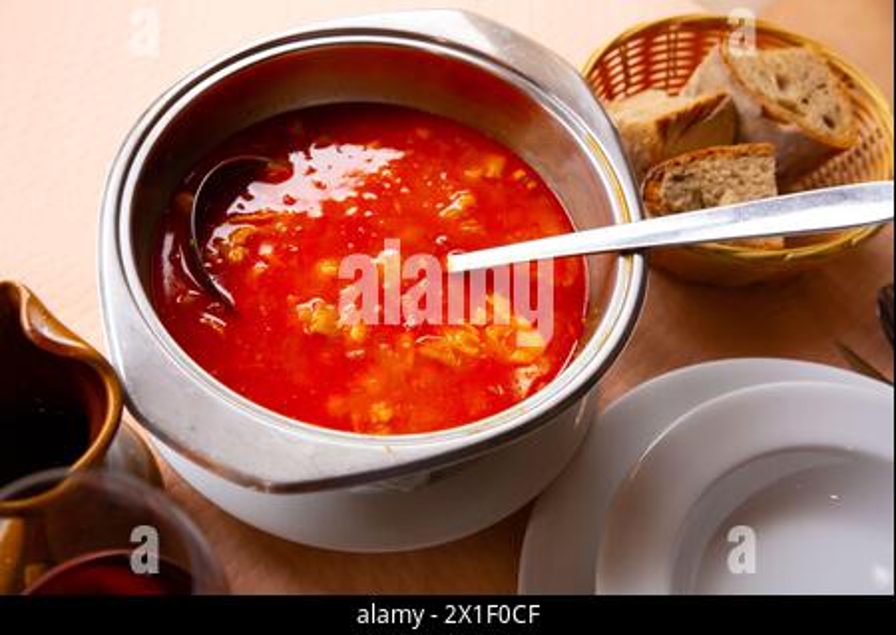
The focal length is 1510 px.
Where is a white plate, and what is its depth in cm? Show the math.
Location: (616, 458)
Edges: (520, 562), (775, 359)
Size in the image = √((775 - 520)² + (562 - 359)²) = 326 px
Real size ≈ 15.6 cm
Distance from the camera = focal length · real size / size in the image = 1510 · 15.6 / 326 = 72.3 cm
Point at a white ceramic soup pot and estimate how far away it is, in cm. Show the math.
Location: (383, 74)
Edges: (188, 476), (538, 46)
Size in the image = √((538 - 188)² + (476 - 46)²) = 554 px
Real size ≈ 26.2 cm
Distance from the camera = focal length · real size / size in the image = 1510 · 26.2 / 554 = 71.4 cm
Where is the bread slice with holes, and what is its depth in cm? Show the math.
Location: (781, 102)
Edges: (707, 56), (851, 146)
Size in the image = √((851 - 707)² + (146 - 56)²) = 170 px
Real size ≈ 9.4 cm
Distance from the camera = focal length · real size / size in the image = 1510 · 9.4 / 170 = 83.5 cm
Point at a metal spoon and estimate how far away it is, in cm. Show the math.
Location: (202, 206)
Edges: (200, 283), (231, 158)
Size in the image = √((231 - 200)² + (283 - 158)²) = 129 px
Real size ≈ 6.3 cm
Distance from the camera = focal length · real size / size in the image = 1510 · 6.3 / 129 = 73.7 cm
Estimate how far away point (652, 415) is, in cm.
75.0
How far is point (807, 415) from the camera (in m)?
0.727
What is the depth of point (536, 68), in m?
0.742
